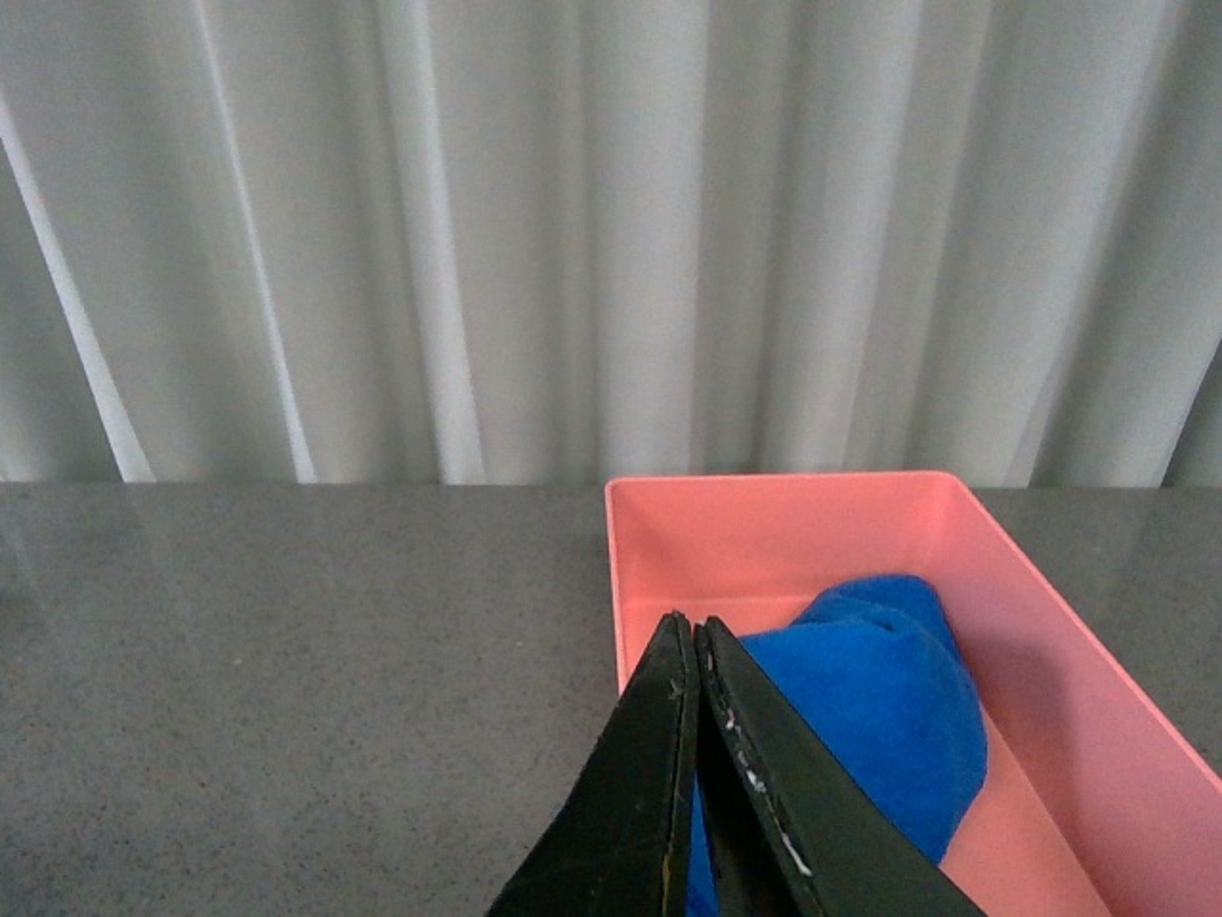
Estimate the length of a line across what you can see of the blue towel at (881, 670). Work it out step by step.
Real span: about 13.3 cm
Endpoints: (819, 595), (979, 788)
Span in the image = sqrt((979 - 819)^2 + (788 - 595)^2) = 251 px
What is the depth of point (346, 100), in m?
0.56
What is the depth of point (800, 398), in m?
0.66
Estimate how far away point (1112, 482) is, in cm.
69.6
